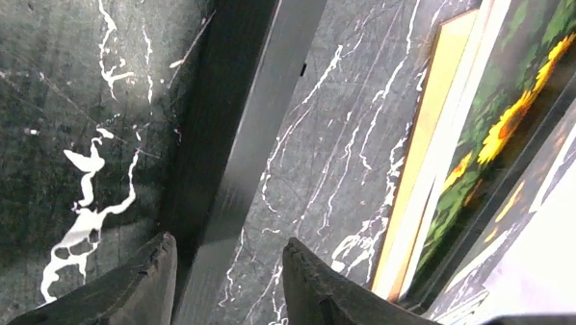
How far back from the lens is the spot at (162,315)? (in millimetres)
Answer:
122 mm
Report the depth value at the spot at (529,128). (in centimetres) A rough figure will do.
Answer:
38 cm
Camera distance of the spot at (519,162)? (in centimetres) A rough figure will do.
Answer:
39 cm
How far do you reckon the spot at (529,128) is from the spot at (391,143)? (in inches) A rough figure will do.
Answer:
8 in
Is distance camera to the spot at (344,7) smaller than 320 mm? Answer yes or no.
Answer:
Yes
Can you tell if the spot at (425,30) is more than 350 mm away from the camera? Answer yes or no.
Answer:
No
